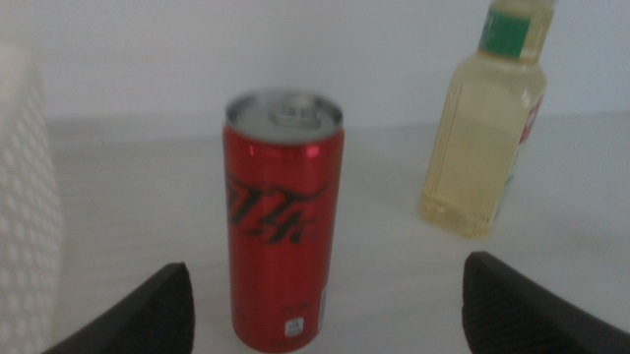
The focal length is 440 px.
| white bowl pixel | No white bowl in view. |
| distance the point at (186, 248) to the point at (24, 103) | 140 millimetres. |
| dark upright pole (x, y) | Not in view. |
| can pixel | (283, 221) |
